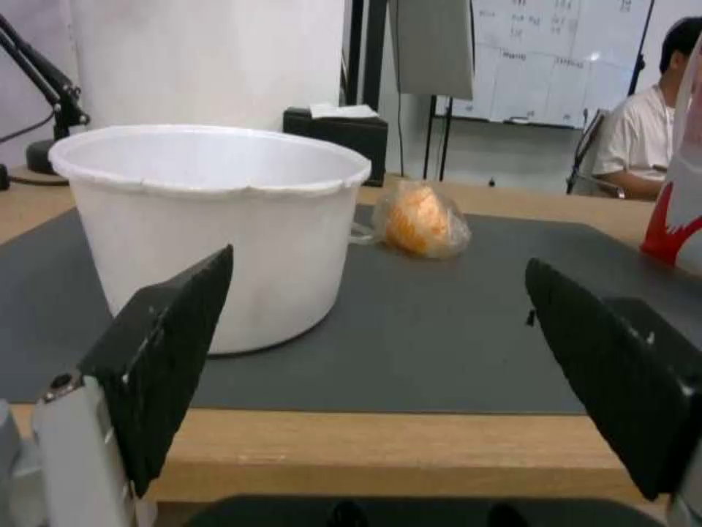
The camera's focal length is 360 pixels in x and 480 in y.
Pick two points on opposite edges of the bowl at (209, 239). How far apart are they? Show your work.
True size ≈ 17.8 cm
Edges: (82, 227), (346, 252)
Size in the image = sqrt((346 - 82)^2 + (252 - 227)^2) = 265 px
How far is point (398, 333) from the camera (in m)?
0.29
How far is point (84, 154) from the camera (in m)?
0.26
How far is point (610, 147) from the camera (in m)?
1.88
